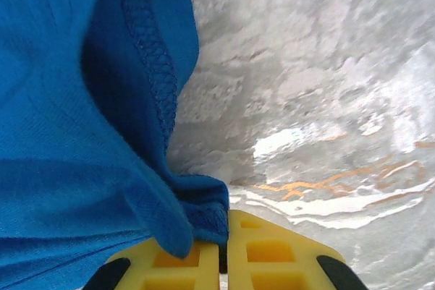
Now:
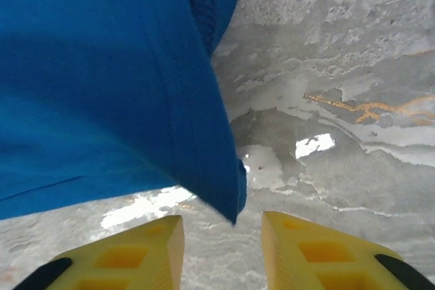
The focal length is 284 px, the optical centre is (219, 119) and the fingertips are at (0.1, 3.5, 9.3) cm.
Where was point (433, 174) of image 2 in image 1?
[354, 234]
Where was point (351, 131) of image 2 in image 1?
[278, 208]
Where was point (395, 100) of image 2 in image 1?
[315, 179]
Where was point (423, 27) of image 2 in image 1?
[334, 116]
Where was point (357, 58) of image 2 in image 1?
[277, 147]
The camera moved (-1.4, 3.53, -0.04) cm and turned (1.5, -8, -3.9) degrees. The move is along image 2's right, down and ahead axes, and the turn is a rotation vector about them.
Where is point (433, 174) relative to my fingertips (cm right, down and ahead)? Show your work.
Match in image 1: (354, 234)
Lens distortion: small
Corrected for the turn = (354, 234) rotated by (-1.5, 8, 3.9) degrees = (399, 264)
Disparity in y = 264 − 174 = 90 px
Pixels from centre = 264 − 119 = 145 px
Depth = (focal length × move down − pixels from centre × move ahead) / disparity = (284 × 3.53 − 145 × (-0.04)) / 90 = (1002.52 − (-5.8)) / 90 = 1008.32 / 90 = 11.2 cm
Right of the camera ≈ 8.6 cm
Down from the camera ≈ 2.2 cm
Offset = (right, down, depth) − fingertips = (8.6, 2.2, 11.2) − (0.1, 3.5, 9.3) = (8.5, -1.3, 1.9) cm
Between the fingers? no
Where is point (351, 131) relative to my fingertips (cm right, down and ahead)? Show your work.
Match in image 1: (278, 208)
Lens distortion: small
Corrected for the turn = (278, 208) rotated by (-1.5, 8, 3.9) degrees = (315, 225)
Disparity in y = 225 − 131 = 94 px
Pixels from centre = 225 − 119 = 106 px
Depth = (focal length × move down − pixels from centre × move ahead) / disparity = (284 × 3.53 − 106 × (-0.04)) / 94 = (1002.52 − (-4.24)) / 94 = 1006.76 / 94 = 10.7 cm
Right of the camera = (x − centre x) × depth / focal length = (351 − 219) × 10.7 / 284 = 5.0 cm
Down from the camera = (y − centre y) × depth / focal length = (131 − 119) × 10.7 / 284 = 0.5 cm
Offset = (right, down, depth) − fingertips = (5.0, 0.5, 10.7) − (0.1, 3.5, 9.3) = (4.9, -3.0, 1.4) cm
Between the fingers? no
